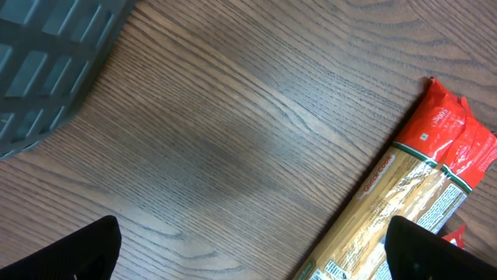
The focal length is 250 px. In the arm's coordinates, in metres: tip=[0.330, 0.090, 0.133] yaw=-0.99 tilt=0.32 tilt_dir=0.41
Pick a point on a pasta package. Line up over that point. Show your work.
Pasta package: pixel (425, 176)
Going straight down, the gripper lands at: (240, 156)
Gap right in the image ≈ 0.162 m
Gap up in the image ≈ -0.013 m
Image right, in the arm's axes = (cos(yaw), sin(yaw)) = (cos(-0.99), sin(-0.99)) = (0.549, -0.836)
Image up, in the arm's axes = (-sin(yaw), cos(yaw)) = (0.836, 0.549)
Move = gap right · image right + gap up · image up = 0.162 · (0.549, -0.836) + (-0.013) · (0.836, 0.549) = (0.078, -0.143) m
Goal = tip + move = (0.330, 0.090) + (0.078, -0.143) = (0.408, -0.053) m
Distance to move = √(0.078² + (-0.143)²) = 0.163 m
Lined up before the move (within 0.02 m)? 0.163 ≥ 0.02, so no
